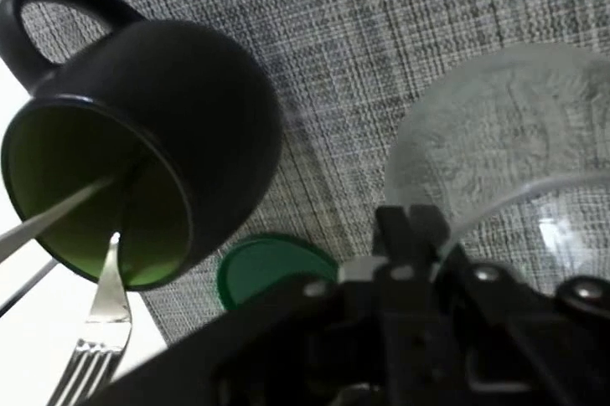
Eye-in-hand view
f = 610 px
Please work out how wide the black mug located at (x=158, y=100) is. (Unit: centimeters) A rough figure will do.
10 centimeters wide.

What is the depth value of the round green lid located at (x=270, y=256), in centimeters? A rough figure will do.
The camera is 37 centimeters from the round green lid located at (x=270, y=256).

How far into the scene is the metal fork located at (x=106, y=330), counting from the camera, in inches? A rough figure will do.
I'd estimate 10 inches.

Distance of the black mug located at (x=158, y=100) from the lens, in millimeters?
The depth is 228 millimeters.

